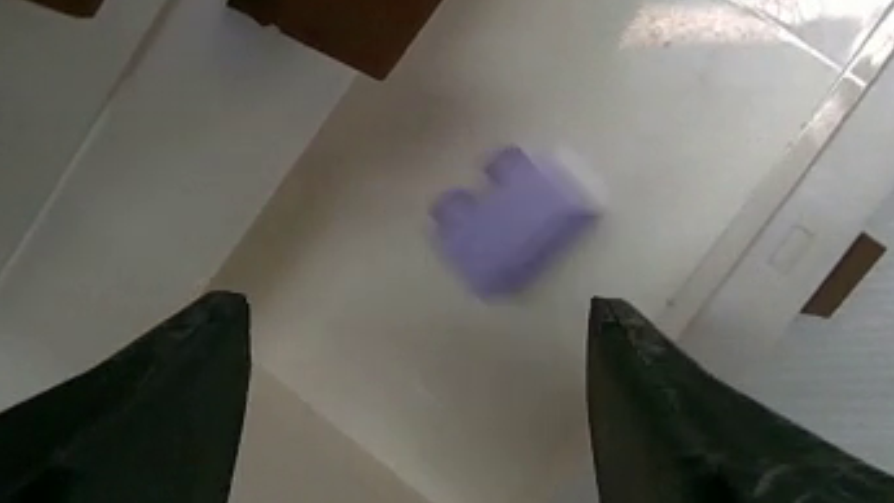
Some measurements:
**The purple lego at (501,234) is on the left or the right of the end effector?**
right

**How far in the gripper's pointing direction does the purple lego at (501,234) lie beyond the fingertips?**
about 0.085 meters

